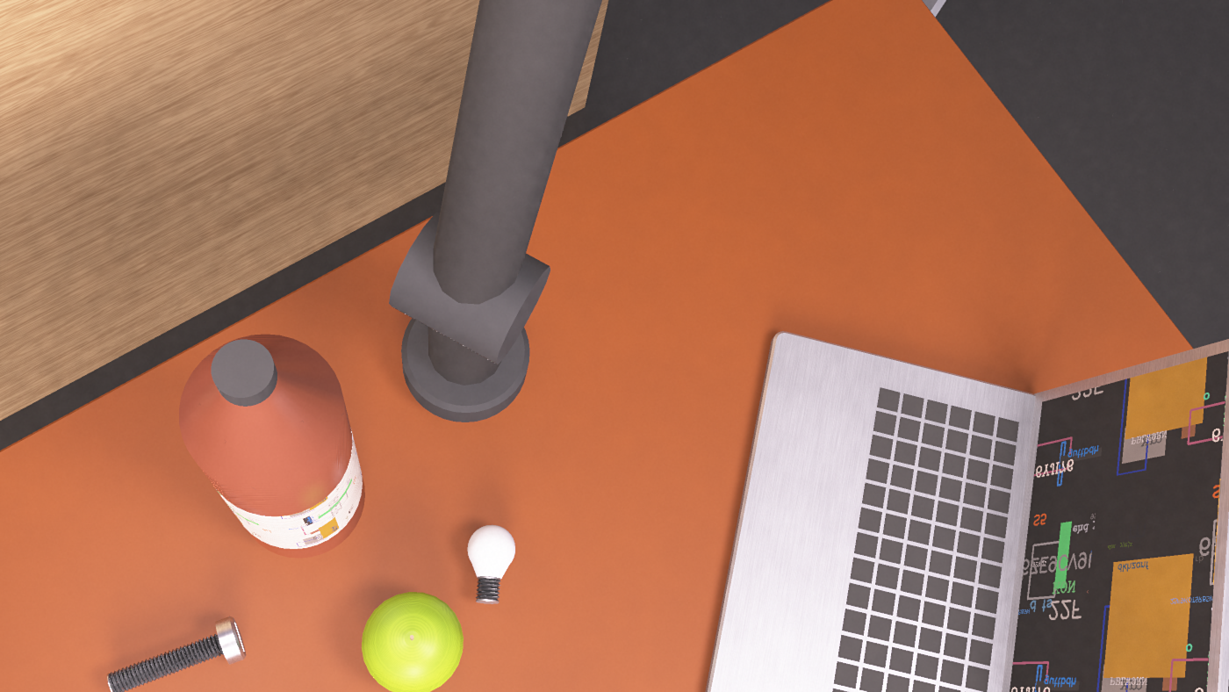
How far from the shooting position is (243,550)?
0.927 m

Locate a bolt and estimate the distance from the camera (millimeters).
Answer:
(182, 658), 881 millimeters

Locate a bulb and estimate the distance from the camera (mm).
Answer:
(490, 559), 917 mm

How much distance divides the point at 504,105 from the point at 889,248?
1.671 ft

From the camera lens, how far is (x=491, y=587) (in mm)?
919

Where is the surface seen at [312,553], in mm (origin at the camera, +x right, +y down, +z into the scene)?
(-209, 144, 922)

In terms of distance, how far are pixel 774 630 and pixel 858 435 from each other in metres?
0.161

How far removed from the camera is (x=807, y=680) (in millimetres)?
938

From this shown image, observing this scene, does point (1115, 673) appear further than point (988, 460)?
No

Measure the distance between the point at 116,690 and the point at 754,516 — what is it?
0.452 metres

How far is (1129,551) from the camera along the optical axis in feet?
2.898

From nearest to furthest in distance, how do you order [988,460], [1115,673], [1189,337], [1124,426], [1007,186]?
1. [1115,673]
2. [1124,426]
3. [988,460]
4. [1007,186]
5. [1189,337]

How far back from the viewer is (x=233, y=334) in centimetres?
97.4

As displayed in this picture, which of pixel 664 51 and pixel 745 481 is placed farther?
pixel 664 51

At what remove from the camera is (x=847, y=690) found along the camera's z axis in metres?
0.939

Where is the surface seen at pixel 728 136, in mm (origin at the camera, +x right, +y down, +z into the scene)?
(92, -170, 1077)

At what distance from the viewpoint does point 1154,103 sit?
213.8cm

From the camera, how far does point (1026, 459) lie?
1.010m

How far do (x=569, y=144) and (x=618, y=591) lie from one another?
35.4 centimetres
